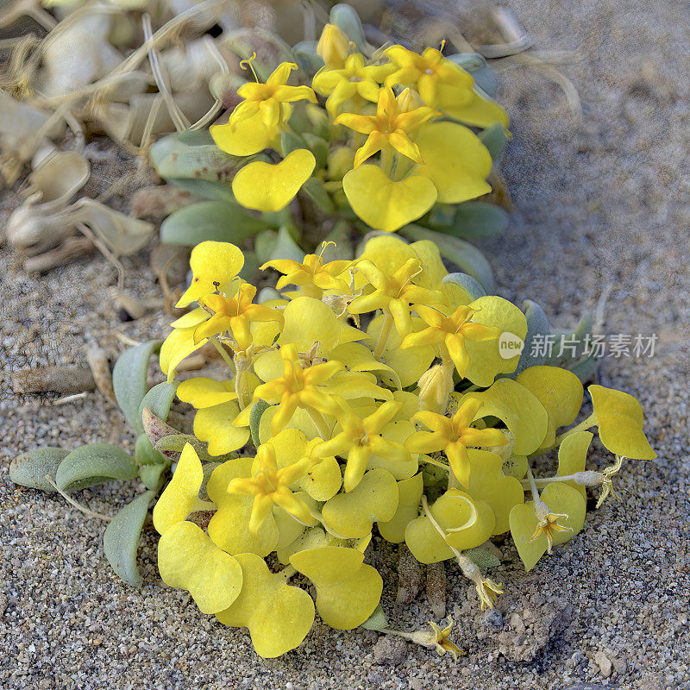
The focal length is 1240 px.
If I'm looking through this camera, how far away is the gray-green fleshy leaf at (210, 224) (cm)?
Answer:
Around 20.8 centimeters
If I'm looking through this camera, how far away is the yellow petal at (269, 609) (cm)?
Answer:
Around 16.2 centimeters
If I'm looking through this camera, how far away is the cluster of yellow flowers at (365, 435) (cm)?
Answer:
Around 15.5 centimeters
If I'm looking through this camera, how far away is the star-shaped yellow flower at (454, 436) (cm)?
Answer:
Around 15.7 centimeters
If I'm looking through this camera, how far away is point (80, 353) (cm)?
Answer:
Around 20.2 centimeters
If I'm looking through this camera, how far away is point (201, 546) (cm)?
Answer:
Around 16.3 centimeters
